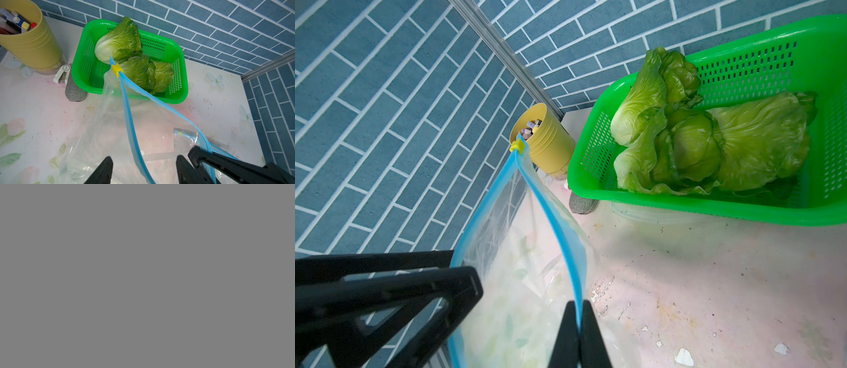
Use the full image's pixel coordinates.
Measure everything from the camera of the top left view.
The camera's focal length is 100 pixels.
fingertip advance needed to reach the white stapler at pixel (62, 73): 280 mm
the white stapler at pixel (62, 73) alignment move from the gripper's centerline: 272 mm to the left / 2 mm up
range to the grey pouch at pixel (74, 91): 328 mm
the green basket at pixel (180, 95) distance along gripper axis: 267 mm
